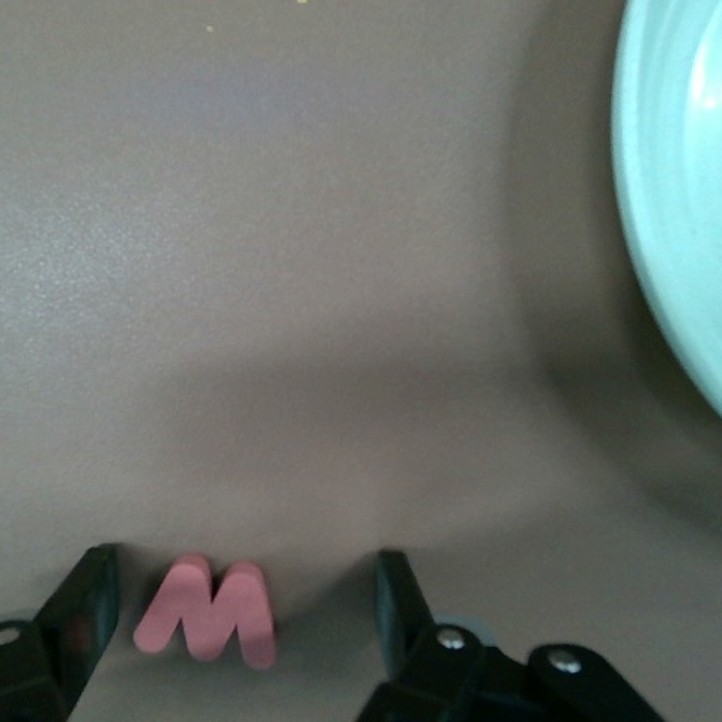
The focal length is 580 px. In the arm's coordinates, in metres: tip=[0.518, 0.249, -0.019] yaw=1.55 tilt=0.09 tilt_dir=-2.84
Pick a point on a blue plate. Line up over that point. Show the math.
Blue plate: at (692, 59)
Where the gripper would land: (251, 575)
Offset right in the picture ≈ 0.103 m
Offset up in the picture ≈ 0.127 m
Picture right, in the arm's axes = (cos(yaw), sin(yaw)) = (cos(1.55), sin(1.55)) = (0.021, 1.000)
Picture up, in the arm's axes = (-sin(yaw), cos(yaw)) = (-1.000, 0.021)
Move = offset right × picture right + offset up × picture up = 0.103 × (0.021, 1.000) + 0.127 × (-1.000, 0.021) = (-0.125, 0.106) m
Target = tip + move = (0.518, 0.249) + (-0.125, 0.106) = (0.393, 0.355) m
Distance to move = √((-0.125)² + 0.106²) = 0.164 m
Already lined up (within 0.02 m)? 0.164 ≥ 0.02, so no
